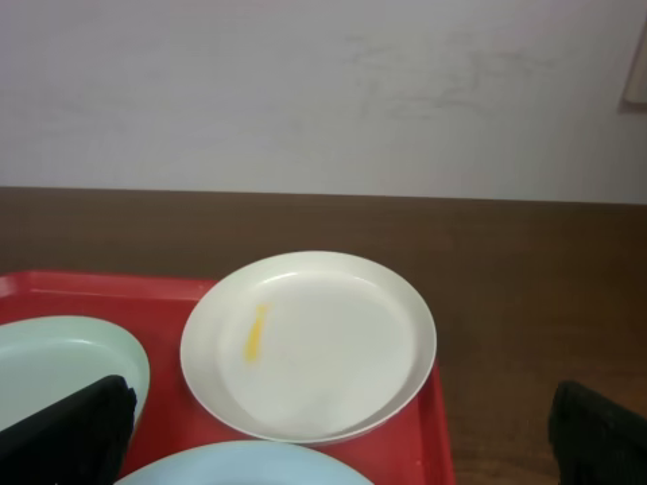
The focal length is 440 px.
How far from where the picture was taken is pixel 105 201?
2.013 ft

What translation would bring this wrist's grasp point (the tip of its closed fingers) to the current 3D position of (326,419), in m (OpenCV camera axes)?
(-0.001, 0.082, 0.193)

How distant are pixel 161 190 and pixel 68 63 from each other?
0.196 m

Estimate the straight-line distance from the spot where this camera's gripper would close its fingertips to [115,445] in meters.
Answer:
0.046

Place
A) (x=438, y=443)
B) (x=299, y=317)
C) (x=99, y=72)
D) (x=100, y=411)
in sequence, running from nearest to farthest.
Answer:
1. (x=100, y=411)
2. (x=438, y=443)
3. (x=299, y=317)
4. (x=99, y=72)

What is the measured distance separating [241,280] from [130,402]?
11.37 inches

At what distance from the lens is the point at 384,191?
0.622 metres

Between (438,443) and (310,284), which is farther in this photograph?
(310,284)

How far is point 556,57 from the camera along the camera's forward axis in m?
0.517

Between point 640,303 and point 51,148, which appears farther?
point 51,148

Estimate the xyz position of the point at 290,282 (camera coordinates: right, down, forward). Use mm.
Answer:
(-29, 36, 398)

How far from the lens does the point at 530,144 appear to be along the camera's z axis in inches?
22.54

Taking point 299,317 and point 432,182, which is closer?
point 299,317

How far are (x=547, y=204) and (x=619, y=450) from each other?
59.7 cm

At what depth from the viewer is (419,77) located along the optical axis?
1.782 feet

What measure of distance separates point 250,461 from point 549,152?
536 millimetres

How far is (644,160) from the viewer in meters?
0.570

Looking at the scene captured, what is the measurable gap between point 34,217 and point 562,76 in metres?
0.689

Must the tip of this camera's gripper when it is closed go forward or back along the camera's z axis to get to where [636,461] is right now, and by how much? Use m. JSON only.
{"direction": "back", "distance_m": 0.028}

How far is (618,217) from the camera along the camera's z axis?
0.559 metres

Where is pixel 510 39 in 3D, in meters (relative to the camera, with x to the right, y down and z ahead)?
(0.224, -0.244, 0.513)

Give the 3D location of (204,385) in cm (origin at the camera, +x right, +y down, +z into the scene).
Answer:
(-8.0, 9.7, 29.8)

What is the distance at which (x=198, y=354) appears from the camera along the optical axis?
321 millimetres

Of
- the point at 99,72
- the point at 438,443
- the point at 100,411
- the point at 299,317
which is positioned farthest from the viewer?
the point at 99,72

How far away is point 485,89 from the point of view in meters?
0.543

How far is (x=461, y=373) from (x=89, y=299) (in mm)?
336

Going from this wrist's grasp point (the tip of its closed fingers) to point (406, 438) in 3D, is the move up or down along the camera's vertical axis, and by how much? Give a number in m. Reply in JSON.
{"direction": "down", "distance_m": 0.092}
